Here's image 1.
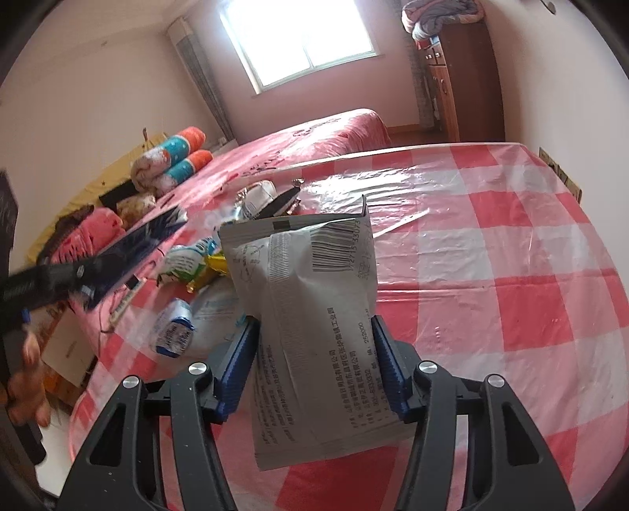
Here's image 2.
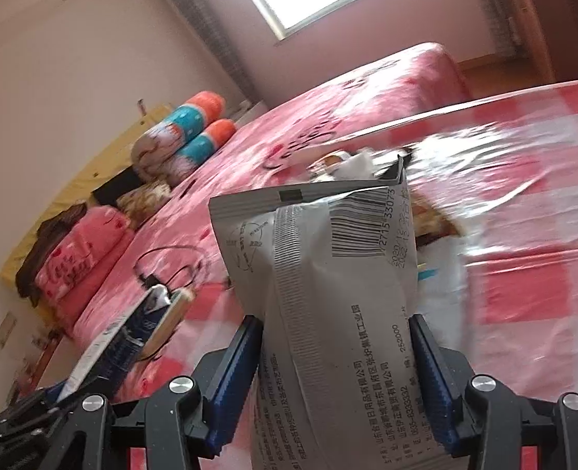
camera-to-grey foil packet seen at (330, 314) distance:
10 centimetres
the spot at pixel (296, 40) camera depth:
245 centimetres
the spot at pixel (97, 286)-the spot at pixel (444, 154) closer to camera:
The spot at pixel (444, 154)
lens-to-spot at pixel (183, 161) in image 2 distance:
193 centimetres
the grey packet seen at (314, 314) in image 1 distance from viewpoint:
10 centimetres
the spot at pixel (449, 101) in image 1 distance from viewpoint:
107 centimetres
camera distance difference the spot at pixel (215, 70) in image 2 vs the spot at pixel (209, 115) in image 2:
77 centimetres
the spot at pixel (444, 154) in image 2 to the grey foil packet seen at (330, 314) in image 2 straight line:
27 centimetres
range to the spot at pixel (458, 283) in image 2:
18 centimetres
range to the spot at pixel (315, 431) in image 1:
9 centimetres
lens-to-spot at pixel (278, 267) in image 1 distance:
11 centimetres
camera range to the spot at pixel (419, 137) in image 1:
188 centimetres
